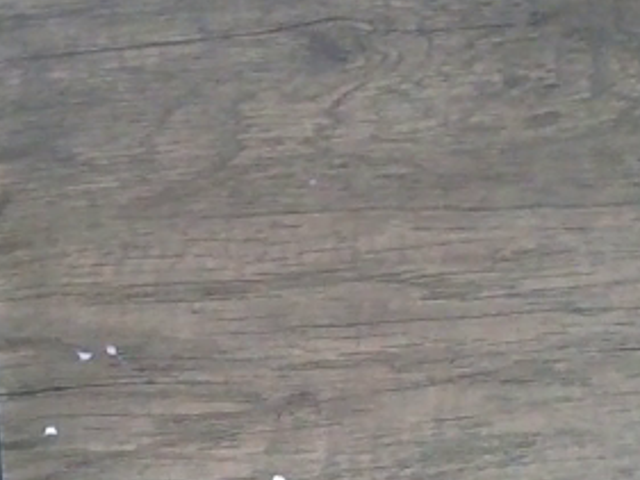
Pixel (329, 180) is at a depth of 0.28 m.
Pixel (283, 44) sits 0.29 m from the camera.
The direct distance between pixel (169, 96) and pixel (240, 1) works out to 0.04 m.
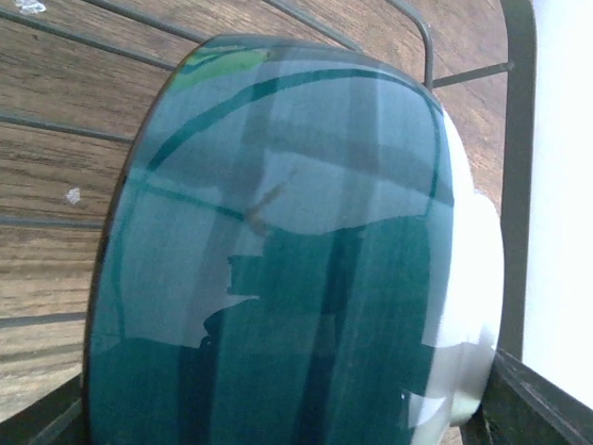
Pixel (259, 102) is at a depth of 0.06 m.
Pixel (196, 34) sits 0.18 m from the camera.
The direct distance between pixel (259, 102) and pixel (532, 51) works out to 0.13 m.
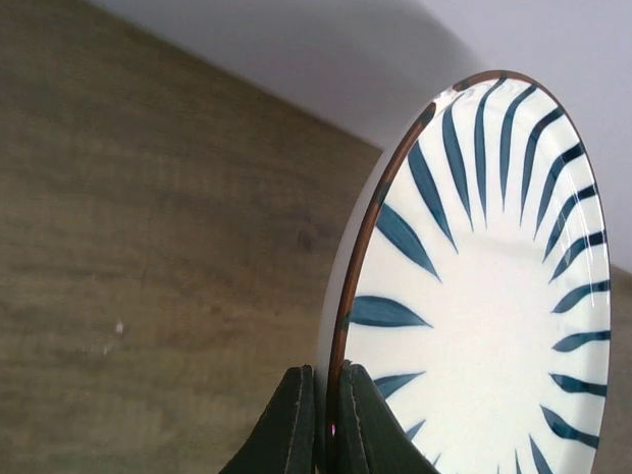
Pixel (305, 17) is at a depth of 0.21 m.
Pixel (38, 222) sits 0.17 m from the camera.
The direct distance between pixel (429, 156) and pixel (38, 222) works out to 0.16 m.
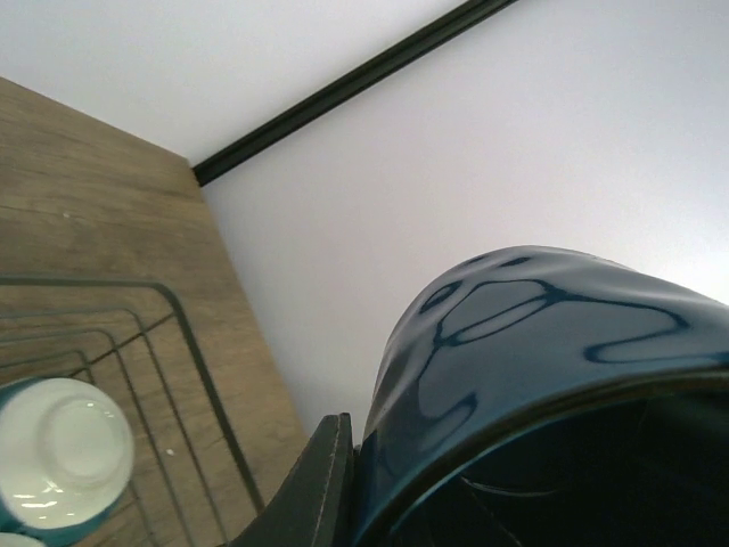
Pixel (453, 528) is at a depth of 0.05 m.
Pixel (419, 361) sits 0.09 m from the camera.
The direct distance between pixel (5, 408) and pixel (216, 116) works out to 0.57 m.
